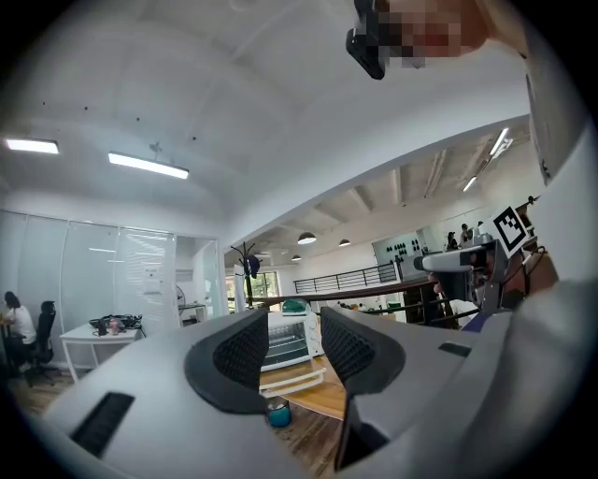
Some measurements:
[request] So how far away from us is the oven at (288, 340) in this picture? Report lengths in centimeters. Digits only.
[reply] 70
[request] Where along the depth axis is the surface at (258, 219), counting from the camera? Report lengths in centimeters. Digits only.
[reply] 231
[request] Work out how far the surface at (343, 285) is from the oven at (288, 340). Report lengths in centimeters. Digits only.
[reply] 652
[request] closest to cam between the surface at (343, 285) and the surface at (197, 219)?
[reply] surface at (197, 219)
